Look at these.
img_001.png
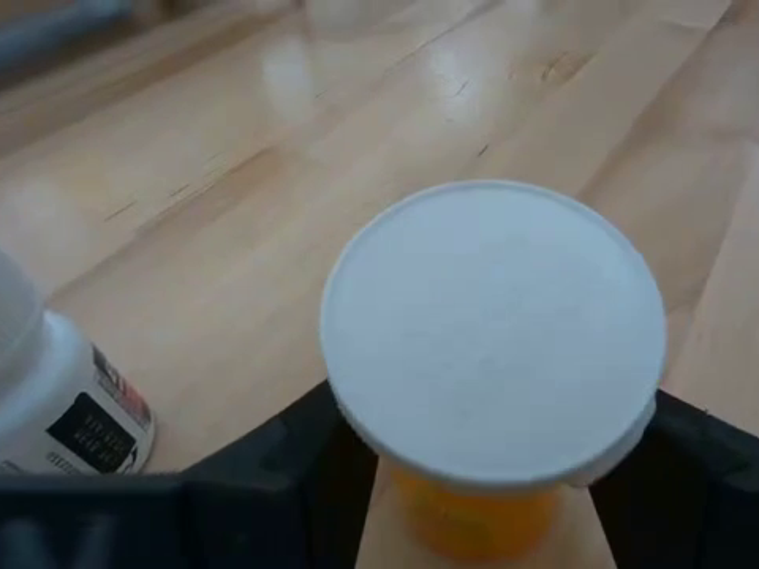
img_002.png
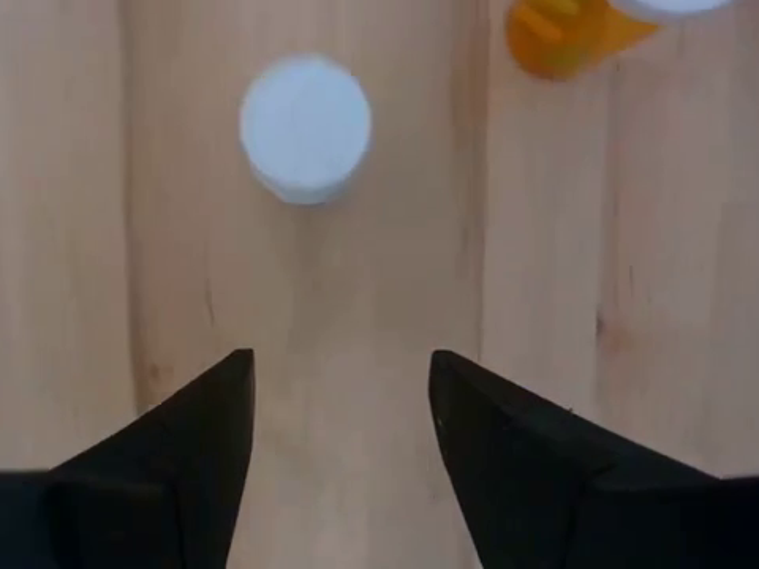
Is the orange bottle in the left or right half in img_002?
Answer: right
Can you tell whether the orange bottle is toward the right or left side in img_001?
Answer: right
